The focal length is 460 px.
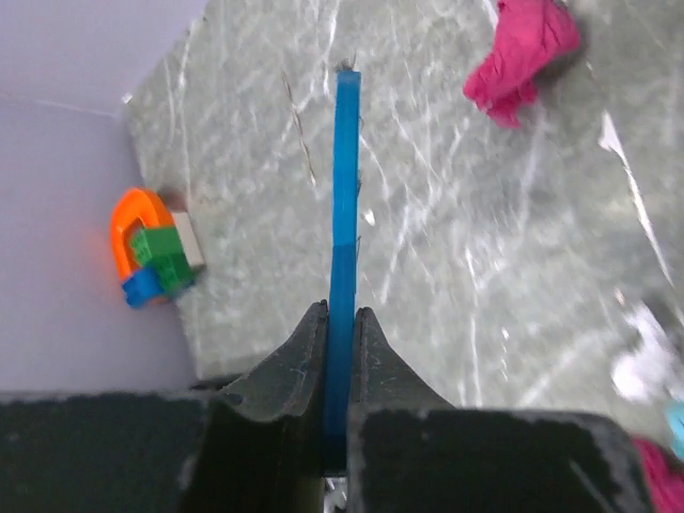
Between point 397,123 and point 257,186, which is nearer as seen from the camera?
point 397,123

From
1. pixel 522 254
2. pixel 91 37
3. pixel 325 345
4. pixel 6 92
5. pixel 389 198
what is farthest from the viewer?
pixel 6 92

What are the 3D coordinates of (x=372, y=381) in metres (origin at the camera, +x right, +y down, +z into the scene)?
(0.006, 0.023, 0.086)

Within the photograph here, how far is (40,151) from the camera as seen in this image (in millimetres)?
567

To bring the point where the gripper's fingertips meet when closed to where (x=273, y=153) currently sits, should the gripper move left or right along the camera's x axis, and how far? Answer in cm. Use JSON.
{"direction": "left", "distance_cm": 6.5}

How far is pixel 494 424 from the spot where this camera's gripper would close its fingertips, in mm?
116

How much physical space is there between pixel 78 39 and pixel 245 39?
0.19 metres

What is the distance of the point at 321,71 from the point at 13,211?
1.281 ft

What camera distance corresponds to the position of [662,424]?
24.8 cm

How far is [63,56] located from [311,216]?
13.40 inches

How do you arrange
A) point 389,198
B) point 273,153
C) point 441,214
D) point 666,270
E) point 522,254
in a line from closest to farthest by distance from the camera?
point 666,270 < point 522,254 < point 441,214 < point 389,198 < point 273,153

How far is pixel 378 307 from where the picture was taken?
37.2cm

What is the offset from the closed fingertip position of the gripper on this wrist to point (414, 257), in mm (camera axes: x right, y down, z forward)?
(53, -18, 196)

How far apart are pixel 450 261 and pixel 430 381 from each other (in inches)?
3.75

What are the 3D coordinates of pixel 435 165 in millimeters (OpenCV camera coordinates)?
(67, -64, 323)

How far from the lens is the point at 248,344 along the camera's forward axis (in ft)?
1.62

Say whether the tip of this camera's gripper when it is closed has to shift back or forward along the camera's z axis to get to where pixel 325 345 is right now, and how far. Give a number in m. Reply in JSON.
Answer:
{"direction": "back", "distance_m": 0.042}

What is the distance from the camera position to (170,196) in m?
0.56

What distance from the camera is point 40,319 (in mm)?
514

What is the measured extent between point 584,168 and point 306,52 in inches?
9.69

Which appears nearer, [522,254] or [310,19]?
[522,254]

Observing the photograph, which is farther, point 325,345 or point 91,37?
point 91,37

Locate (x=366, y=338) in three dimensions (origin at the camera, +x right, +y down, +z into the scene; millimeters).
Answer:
(6, 20, 112)

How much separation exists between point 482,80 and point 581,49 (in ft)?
0.20

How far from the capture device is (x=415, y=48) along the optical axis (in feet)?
1.06

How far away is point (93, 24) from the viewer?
0.47 m

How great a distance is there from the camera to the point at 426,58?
1.042ft
